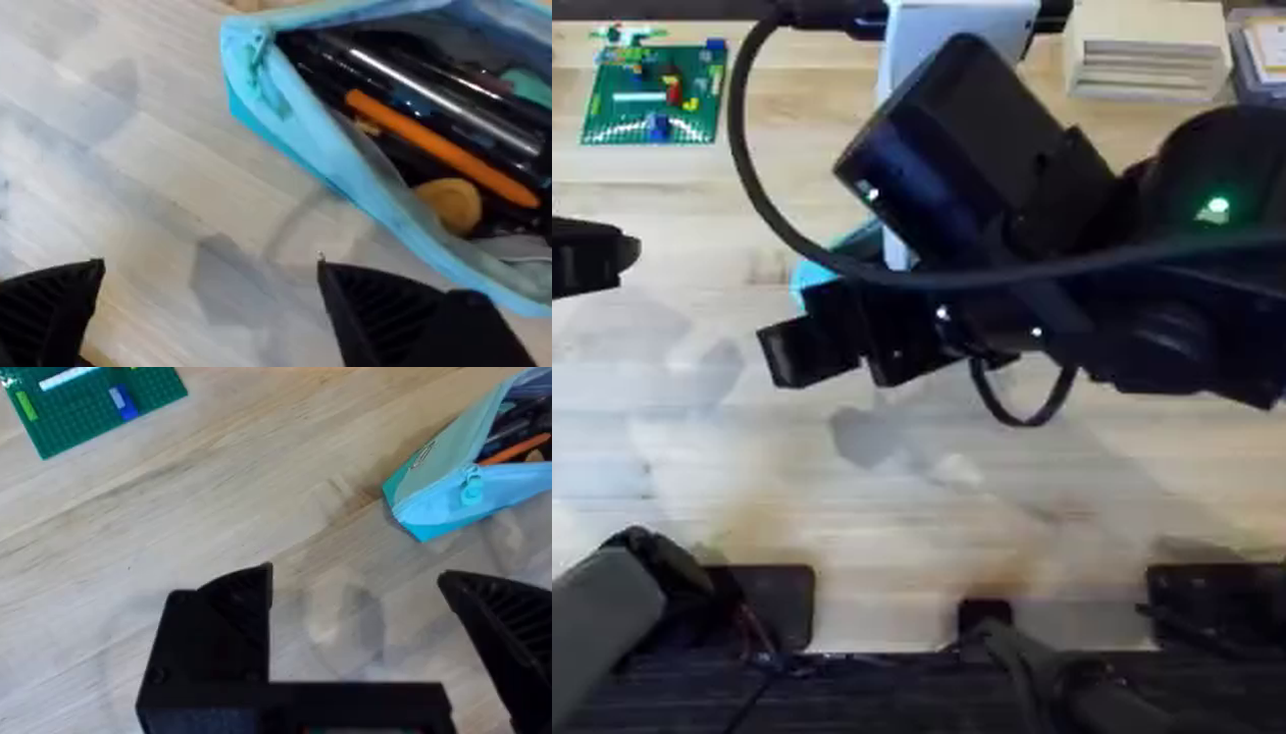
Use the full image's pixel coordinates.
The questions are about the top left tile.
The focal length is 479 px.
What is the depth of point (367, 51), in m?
0.26
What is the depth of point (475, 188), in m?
0.25
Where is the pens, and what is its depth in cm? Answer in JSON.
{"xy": [442, 150], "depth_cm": 25.3}
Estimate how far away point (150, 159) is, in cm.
35.5
